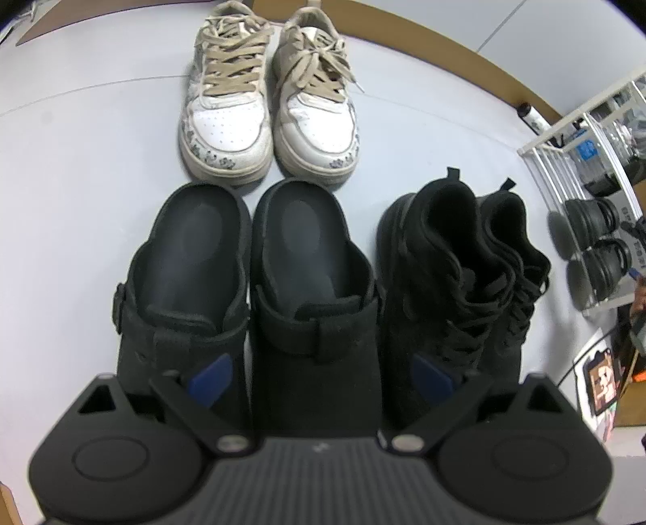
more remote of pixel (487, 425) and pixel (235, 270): pixel (235, 270)
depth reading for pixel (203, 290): 24 centimetres
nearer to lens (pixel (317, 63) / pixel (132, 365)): pixel (132, 365)
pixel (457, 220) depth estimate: 29 centimetres
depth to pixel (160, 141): 29 centimetres
